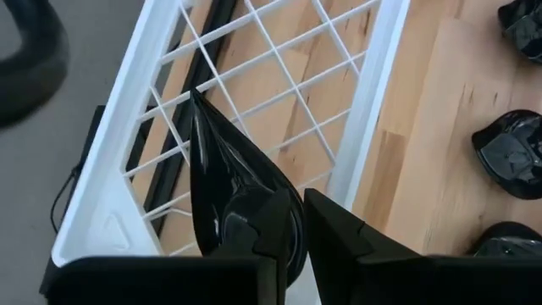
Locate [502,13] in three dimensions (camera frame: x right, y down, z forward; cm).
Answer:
(24.7, -15.3, 29.2)

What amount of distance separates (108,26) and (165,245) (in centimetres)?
119.6

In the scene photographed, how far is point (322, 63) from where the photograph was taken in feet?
0.992

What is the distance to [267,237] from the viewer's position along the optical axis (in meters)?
0.066

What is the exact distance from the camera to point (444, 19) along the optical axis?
30.7cm

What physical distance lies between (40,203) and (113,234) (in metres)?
1.278

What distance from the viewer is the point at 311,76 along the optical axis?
0.988 ft

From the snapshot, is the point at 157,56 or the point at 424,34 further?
the point at 424,34

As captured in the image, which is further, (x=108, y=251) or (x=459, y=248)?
(x=459, y=248)

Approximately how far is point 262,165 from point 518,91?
33.9 centimetres

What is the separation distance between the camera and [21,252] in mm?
1079

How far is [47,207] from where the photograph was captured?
1.091 m

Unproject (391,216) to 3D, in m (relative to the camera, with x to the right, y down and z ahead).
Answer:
(0.128, 0.065, 0.293)

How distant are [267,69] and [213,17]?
8.0 cm

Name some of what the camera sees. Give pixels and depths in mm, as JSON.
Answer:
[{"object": "slim teardrop plate", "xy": [229, 186], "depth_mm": 128}]

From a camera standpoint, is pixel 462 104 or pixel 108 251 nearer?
pixel 108 251

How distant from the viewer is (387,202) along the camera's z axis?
29.4 centimetres

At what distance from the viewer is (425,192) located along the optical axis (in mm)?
295
